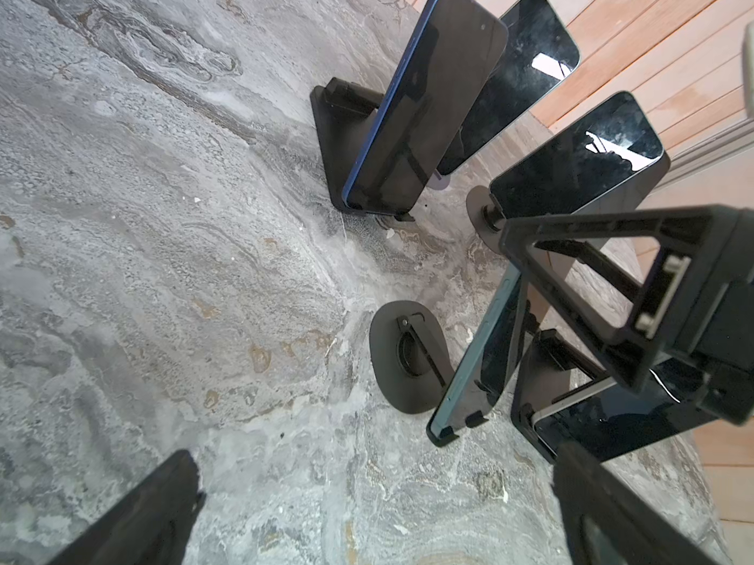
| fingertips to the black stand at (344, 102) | 30 centimetres |
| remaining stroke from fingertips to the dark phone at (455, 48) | 20 centimetres |
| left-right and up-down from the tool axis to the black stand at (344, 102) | 2 centimetres to the left, then 6 centimetres up |
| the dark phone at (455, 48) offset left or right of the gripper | 5 centimetres to the right |
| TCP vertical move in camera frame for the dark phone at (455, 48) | up |
